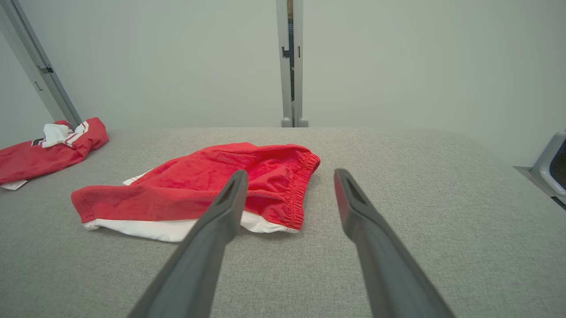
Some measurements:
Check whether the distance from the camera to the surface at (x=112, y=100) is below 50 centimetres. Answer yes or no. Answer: no
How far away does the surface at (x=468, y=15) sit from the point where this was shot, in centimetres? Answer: 62.6 centimetres
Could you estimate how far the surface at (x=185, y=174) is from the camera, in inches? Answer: 12.3 inches
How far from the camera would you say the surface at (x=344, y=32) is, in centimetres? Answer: 71.0 centimetres
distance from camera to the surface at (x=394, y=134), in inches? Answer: 19.1 inches
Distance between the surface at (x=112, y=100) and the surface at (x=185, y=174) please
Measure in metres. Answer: 0.915 metres
